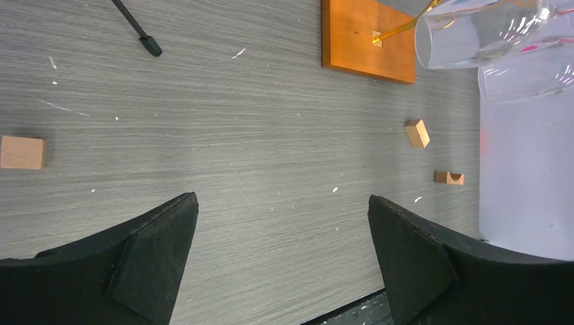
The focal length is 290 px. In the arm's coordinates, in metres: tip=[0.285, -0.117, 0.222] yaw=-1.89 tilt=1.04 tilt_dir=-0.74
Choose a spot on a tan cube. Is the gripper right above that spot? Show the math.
Tan cube: pixel (22, 150)
Going straight down, the gripper lands at: (175, 185)
Error right in the image ≈ -0.123 m
Error up in the image ≈ 0.031 m
Image right, in the arm's axes = (cos(yaw), sin(yaw)) = (cos(-1.89), sin(-1.89)) = (-0.314, -0.949)
Image up, in the arm's axes = (-sin(yaw), cos(yaw)) = (0.949, -0.314)
Move = error right × image right + error up × image up = -0.123 × (-0.314, -0.949) + 0.031 × (0.949, -0.314) = (0.068, 0.107) m
New position = tip + move = (0.285, -0.117) + (0.068, 0.107) = (0.353, -0.010) m
Distance to move = √(0.068² + 0.107²) = 0.127 m
Lined up (within 0.02 m)? 0.127 ≥ 0.02, so no
